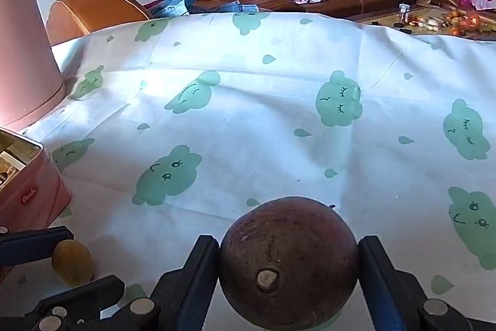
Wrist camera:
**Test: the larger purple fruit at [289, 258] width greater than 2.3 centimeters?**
yes

